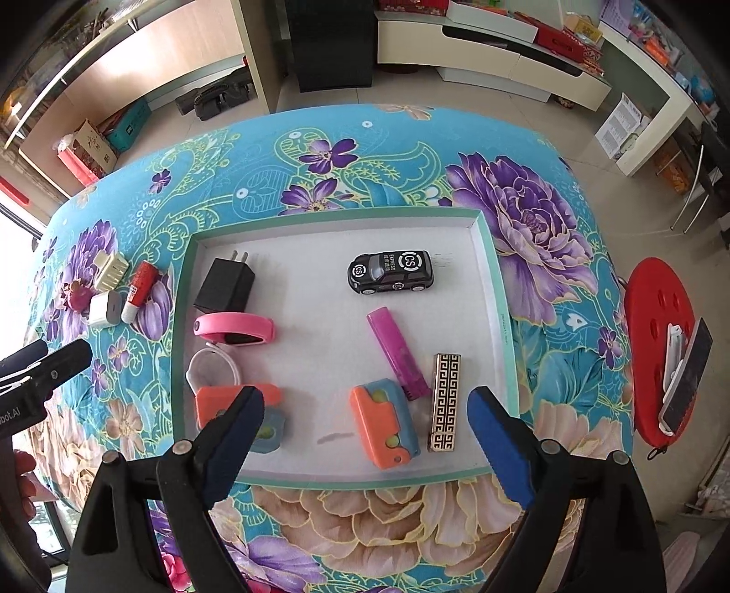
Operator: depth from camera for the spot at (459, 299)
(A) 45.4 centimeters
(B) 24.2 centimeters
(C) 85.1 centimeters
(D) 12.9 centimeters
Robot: B
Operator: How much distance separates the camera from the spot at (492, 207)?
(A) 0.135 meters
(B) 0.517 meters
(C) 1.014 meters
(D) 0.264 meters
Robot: D
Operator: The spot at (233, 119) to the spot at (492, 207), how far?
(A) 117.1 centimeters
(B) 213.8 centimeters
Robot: A
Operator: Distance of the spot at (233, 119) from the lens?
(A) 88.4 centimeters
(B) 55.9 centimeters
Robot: A
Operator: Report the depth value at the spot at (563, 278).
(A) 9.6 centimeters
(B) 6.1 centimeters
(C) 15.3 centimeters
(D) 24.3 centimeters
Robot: D
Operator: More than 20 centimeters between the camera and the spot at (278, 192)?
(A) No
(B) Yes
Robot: B
